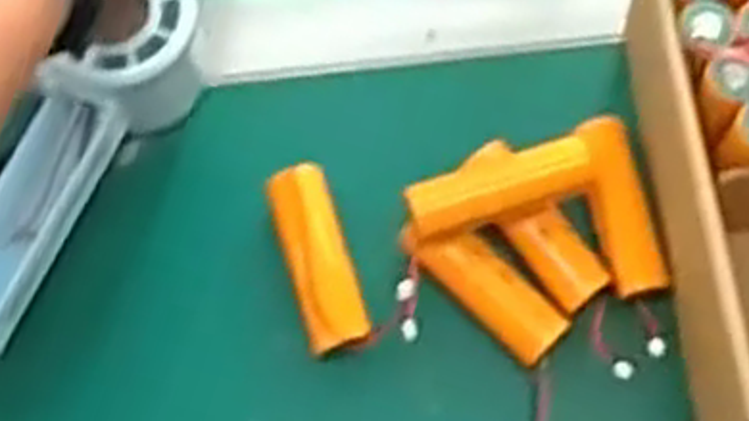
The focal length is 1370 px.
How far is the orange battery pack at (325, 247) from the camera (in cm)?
51.9
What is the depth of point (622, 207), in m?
0.523
